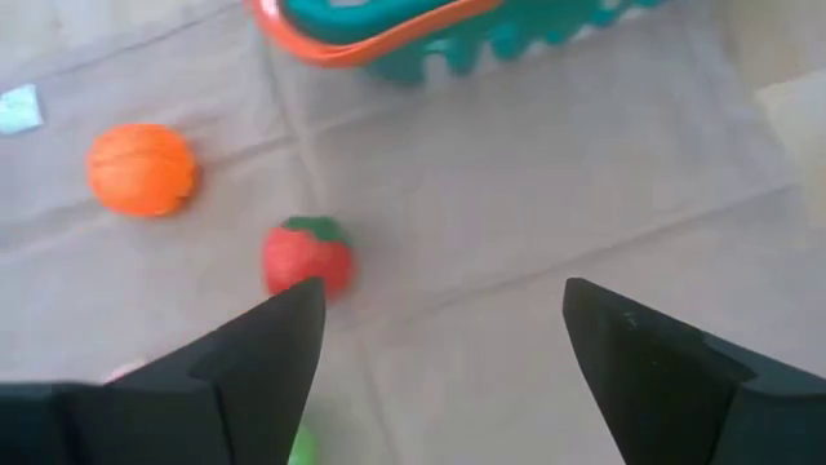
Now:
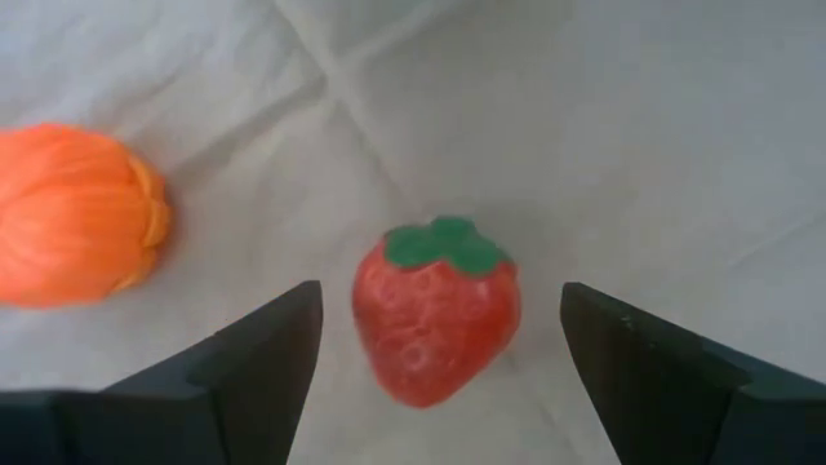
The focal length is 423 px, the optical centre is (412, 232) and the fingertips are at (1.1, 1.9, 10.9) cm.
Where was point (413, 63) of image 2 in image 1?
[341, 140]
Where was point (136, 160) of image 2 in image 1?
[190, 152]
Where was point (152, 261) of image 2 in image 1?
[179, 205]
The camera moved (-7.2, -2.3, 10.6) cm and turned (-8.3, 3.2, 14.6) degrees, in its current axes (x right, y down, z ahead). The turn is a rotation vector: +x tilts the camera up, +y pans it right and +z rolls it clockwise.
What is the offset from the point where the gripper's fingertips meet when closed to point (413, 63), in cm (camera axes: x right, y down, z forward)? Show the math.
In image 1: (341, 140)
Lens distortion: small
Corrected for the turn = (341, 140) rotated by (8.3, -3.2, -14.6) degrees = (283, 98)
Parallax in x = 283 - 413 = -130 px
Pixels from centre = 283 - 412 = -129 px
Depth = (focal length * move right - pixels from centre * move ahead) / parallax = (423 * (-7.2) - (-129) * 10.6) / (-130) = (-3045.6 - (-1367.4)) / (-130) = -1678.2 / (-130) = 12.9 cm
Right of the camera = (x - centre x) * depth / focal length = (413 - 412) * 12.9 / 423 = 0.0 cm
Down from the camera = (y - centre y) * depth / focal length = (63 - 232) * 12.9 / 423 = -5.2 cm
From the fingertips = (right, down, depth) - fingertips = (0.0, -5.2, 12.9) - (1.1, 1.9, 10.9) = (-1.1, -7.1, 2.0) cm
Between the fingers? no
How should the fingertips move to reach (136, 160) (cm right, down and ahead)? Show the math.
In image 1: (190, 152)
Lens distortion: small, but there's too little parallax to triangulate reliably
Depth by eye ≈ 12.1 cm
Right of the camera = (x - centre x) * depth / focal length = (136 - 412) * 12.1 / 423 = -7.9 cm
Down from the camera = (y - centre y) * depth / focal length = (160 - 232) * 12.1 / 423 = -2.1 cm
From the fingertips = (right, down, depth) - fingertips = (-7.9, -2.1, 12.1) - (1.1, 1.9, 10.9) = (-9.0, -4.0, 1.2) cm
Between the fingers? no
